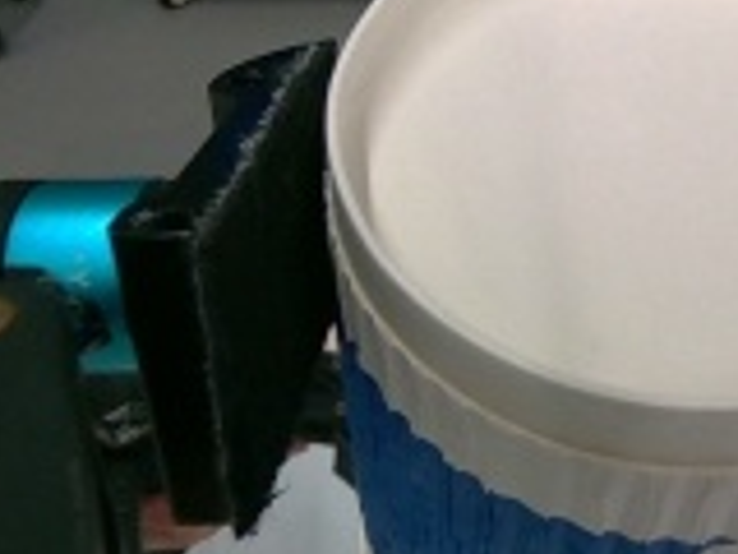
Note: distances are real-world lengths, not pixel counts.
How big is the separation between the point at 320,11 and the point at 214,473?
202.8cm

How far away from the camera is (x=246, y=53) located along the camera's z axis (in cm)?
194.5

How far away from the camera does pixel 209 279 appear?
0.08 metres

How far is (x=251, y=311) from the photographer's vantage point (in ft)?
0.29

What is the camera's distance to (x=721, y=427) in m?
0.07

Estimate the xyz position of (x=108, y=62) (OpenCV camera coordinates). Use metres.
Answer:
(-0.468, -0.399, 1.937)

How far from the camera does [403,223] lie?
8.5cm

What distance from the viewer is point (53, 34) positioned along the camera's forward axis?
6.598ft

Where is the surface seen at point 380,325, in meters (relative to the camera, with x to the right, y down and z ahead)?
(0.001, 0.004, 0.084)

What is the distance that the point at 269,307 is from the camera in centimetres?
9.2

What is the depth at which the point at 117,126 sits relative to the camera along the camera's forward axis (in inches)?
70.85

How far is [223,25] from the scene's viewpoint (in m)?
2.02

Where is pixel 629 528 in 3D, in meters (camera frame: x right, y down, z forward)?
(0.020, 0.020, 0.078)

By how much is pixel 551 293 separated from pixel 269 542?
479 millimetres
